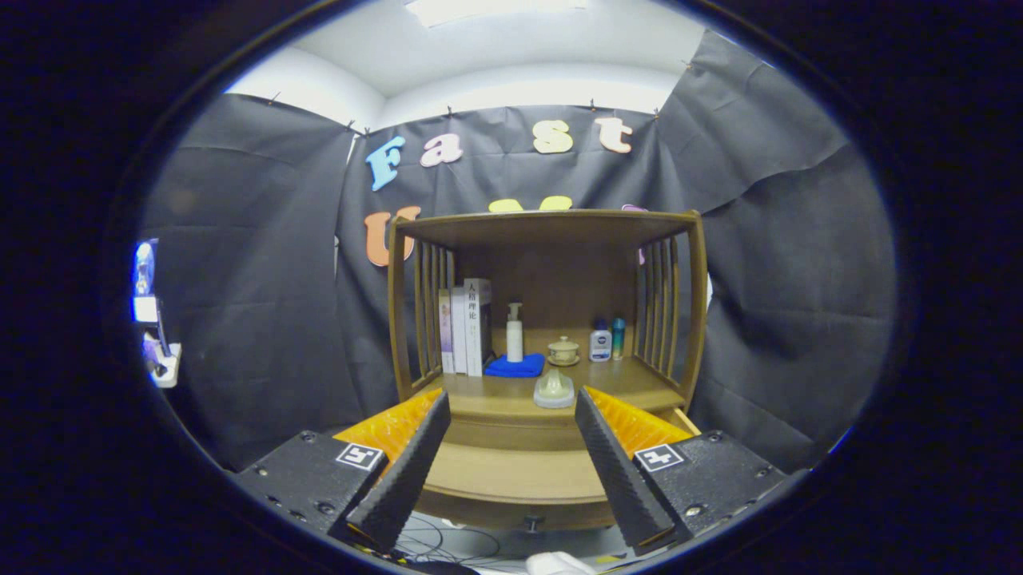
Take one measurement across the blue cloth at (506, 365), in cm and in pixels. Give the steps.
Actual size ≈ 14.0 cm
Edges: (487, 365), (543, 365)
Size in pixels = 543 − 487 = 56 px
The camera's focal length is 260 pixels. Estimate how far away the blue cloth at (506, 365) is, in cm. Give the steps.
Distance from the camera = focal length × actual size / size in pixels = 260 × 14.0 / 56 = 65.0 cm
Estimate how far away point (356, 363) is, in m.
1.018
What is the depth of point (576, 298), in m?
0.724
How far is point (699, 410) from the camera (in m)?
0.745
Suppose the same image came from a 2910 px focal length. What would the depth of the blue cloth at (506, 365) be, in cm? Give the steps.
Distance from the camera = focal length × actual size / size in pixels = 2910 × 14.0 / 56 = 727.5 cm
